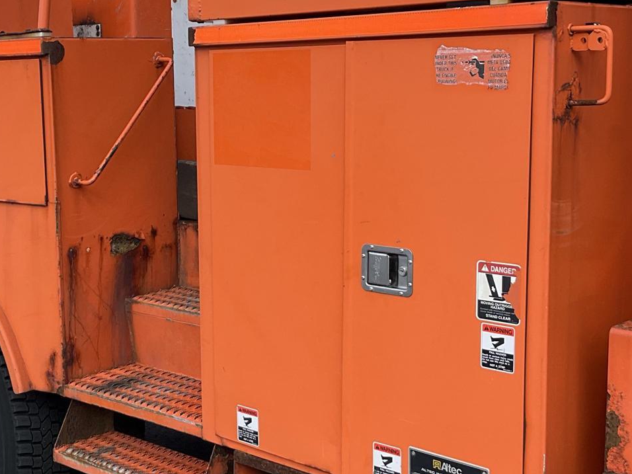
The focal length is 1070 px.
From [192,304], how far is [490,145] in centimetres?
144

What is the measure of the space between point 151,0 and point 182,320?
1.31 metres

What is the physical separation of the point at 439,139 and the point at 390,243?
0.27 m

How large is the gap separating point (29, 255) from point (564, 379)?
1.76 m

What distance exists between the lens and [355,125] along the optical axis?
2481 millimetres

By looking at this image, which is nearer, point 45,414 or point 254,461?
point 254,461

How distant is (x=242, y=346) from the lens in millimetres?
2803

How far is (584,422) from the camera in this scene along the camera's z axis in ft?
7.74

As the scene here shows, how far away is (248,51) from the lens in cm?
268

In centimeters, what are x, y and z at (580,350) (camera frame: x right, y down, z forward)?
(55, 24, 233)

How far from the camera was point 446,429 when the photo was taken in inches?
95.1

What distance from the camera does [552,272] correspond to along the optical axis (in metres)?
2.21

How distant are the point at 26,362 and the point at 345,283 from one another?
1323 millimetres

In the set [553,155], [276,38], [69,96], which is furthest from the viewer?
[69,96]

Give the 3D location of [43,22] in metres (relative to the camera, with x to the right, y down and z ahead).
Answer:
(-0.83, -0.65, 3.16)

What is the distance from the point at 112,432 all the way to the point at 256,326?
107cm

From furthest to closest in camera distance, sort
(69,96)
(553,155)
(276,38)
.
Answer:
1. (69,96)
2. (276,38)
3. (553,155)

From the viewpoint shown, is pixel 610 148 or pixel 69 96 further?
pixel 69 96

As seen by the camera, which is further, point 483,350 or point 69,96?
point 69,96

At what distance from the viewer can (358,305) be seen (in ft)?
8.33

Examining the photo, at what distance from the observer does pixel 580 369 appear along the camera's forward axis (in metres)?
2.33

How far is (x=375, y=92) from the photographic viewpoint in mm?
2434

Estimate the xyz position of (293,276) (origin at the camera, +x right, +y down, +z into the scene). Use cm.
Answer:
(-6, 10, 267)
